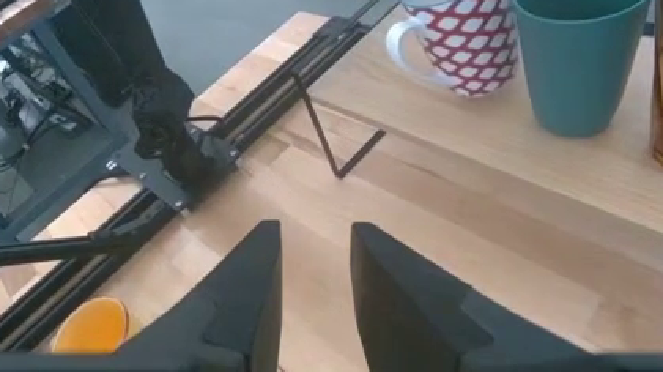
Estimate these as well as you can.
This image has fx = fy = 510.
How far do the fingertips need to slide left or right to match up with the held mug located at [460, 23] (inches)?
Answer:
5.2 to the right
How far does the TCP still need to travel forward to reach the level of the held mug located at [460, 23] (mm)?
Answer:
318
